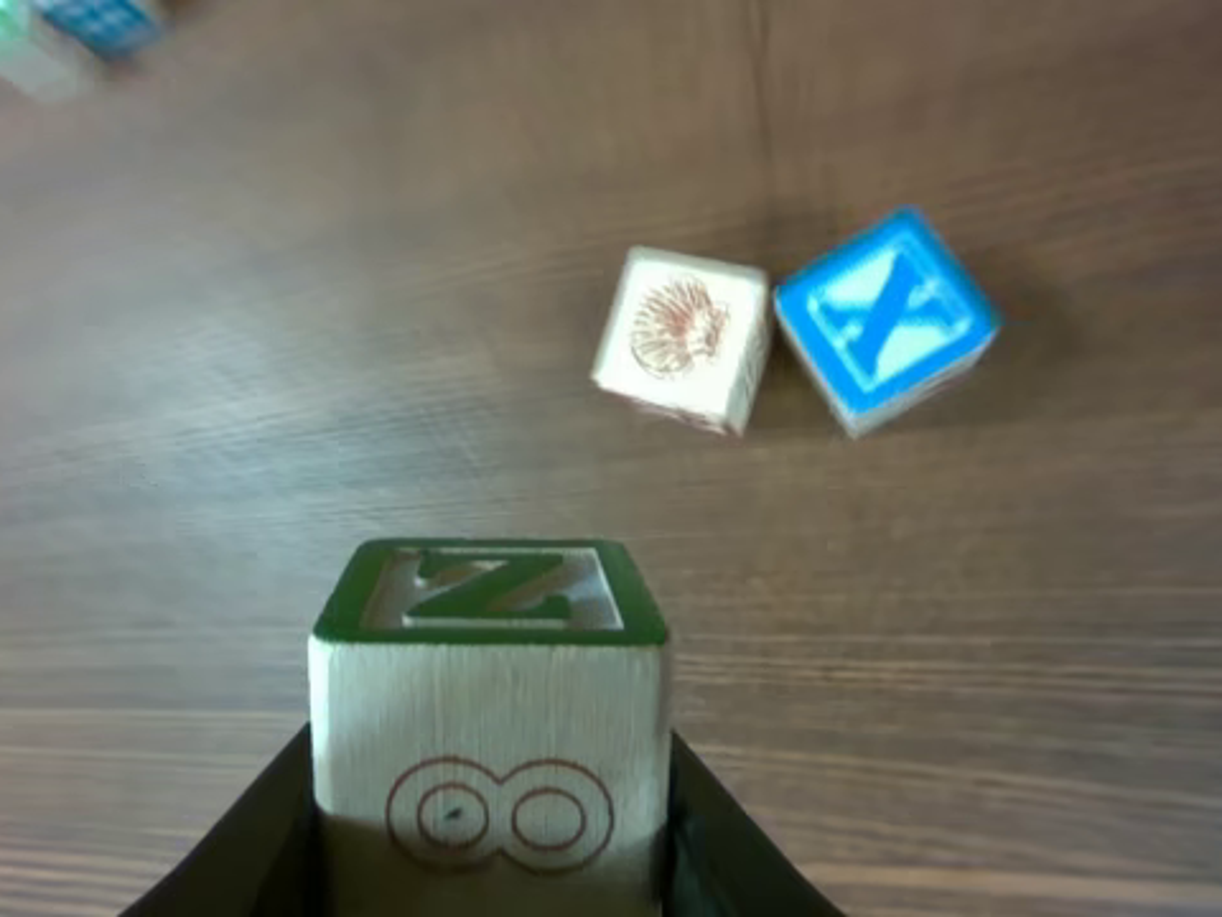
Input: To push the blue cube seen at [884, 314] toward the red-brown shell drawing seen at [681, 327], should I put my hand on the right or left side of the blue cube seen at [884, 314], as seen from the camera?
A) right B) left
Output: A)
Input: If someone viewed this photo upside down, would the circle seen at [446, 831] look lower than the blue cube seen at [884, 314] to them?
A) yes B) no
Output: B)
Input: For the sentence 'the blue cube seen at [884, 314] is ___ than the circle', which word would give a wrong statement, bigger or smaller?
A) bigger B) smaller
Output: B)
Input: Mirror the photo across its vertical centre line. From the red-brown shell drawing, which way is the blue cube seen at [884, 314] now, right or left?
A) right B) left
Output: B)
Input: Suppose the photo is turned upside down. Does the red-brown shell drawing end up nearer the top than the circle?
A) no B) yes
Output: A)
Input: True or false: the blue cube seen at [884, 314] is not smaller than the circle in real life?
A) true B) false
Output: A)
